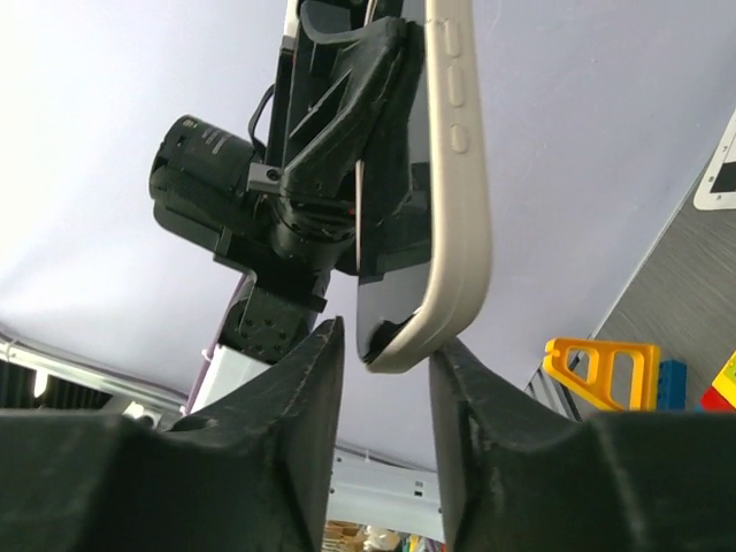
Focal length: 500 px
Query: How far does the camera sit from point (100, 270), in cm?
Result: 78.0 centimetres
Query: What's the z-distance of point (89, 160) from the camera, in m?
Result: 0.705 metres
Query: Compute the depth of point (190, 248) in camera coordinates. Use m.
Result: 0.751 metres
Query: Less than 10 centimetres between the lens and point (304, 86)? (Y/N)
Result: N
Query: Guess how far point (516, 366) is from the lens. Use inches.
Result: 31.7 inches
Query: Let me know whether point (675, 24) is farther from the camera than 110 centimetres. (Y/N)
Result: N
